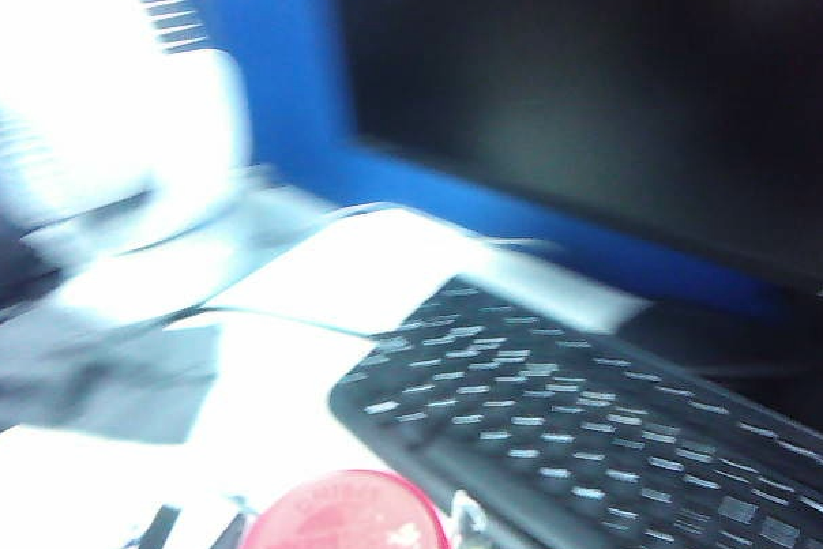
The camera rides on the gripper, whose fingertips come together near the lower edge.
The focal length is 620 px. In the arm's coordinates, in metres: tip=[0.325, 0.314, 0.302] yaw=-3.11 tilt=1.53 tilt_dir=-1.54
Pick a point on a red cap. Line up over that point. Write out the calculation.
Red cap: at (352, 541)
Going straight down, the gripper lands at: (351, 522)
Gap right in the image ≈ 0.001 m
Gap up in the image ≈ -0.004 m
Image right, in the arm's axes = (cos(yaw), sin(yaw)) = (cos(-3.11), sin(-3.11)) = (-1.000, -0.032)
Image up, in the arm's axes = (-sin(yaw), cos(yaw)) = (0.032, -1.000)
Move = gap right × image right + gap up × image up = 0.001 × (-1.000, -0.032) + (-0.004) × (0.032, -1.000) = (-0.001, 0.004) m
Goal = tip + move = (0.325, 0.314) + (-0.001, 0.004) = (0.324, 0.318) m
Length of the move = √((-0.001)² + 0.004²) = 0.004 m
Lined up to begin with (within 0.02 m)? 0.004 < 0.02, so yes
